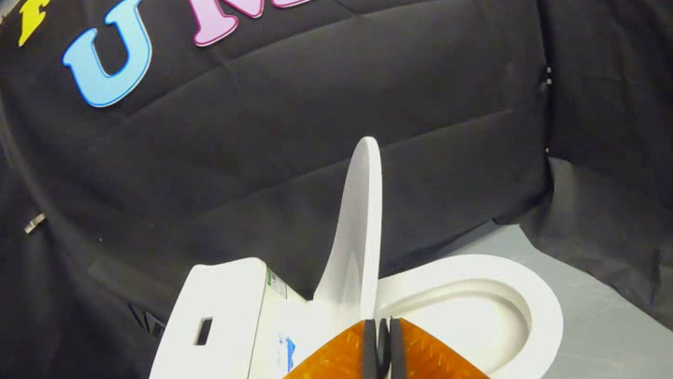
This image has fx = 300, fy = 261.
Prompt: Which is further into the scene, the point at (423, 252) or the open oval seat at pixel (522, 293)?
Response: The point at (423, 252)

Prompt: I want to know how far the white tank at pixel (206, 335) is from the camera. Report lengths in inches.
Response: ~17.0 in

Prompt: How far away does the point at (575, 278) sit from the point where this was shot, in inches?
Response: ~31.2 in

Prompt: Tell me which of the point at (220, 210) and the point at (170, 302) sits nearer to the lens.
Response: The point at (220, 210)

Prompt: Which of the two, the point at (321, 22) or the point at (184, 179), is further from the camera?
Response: The point at (184, 179)

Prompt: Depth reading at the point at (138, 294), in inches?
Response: ~41.5 in

